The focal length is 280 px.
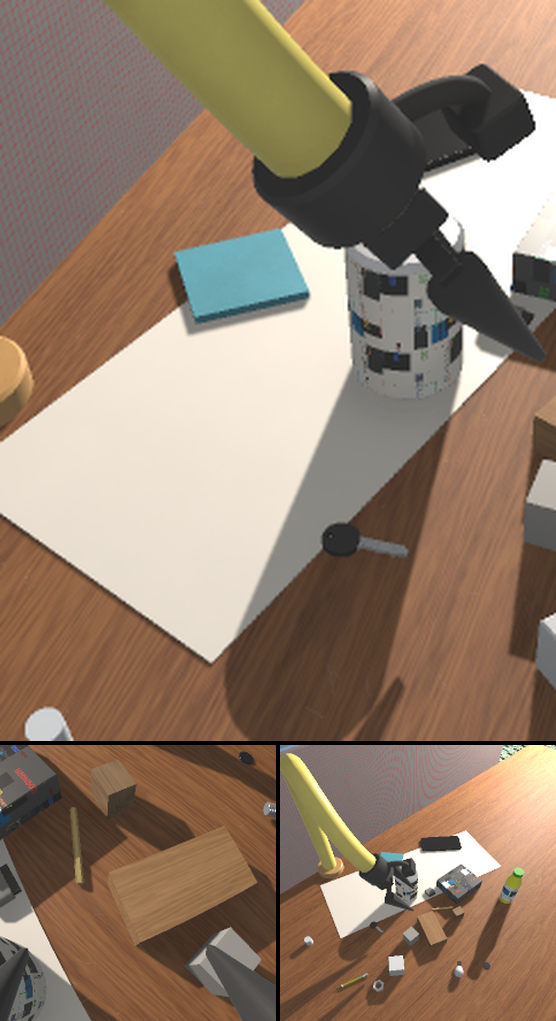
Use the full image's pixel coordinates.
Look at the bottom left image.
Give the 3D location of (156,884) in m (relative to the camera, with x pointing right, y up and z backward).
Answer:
(0.013, -0.001, -0.195)

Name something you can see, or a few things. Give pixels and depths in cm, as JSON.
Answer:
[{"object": "block", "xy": [230, 947], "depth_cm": 18.2}]

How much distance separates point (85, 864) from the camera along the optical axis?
0.223 meters

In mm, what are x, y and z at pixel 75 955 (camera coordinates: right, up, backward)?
(-45, -54, -200)

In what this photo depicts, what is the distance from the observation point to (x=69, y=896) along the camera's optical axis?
21.3cm

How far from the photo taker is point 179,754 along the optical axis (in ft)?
0.903

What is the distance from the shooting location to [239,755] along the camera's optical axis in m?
0.286

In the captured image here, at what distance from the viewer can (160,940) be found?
0.212 m

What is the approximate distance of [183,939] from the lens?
214mm

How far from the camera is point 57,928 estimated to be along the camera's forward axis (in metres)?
0.204

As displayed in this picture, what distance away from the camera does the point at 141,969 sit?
0.203m
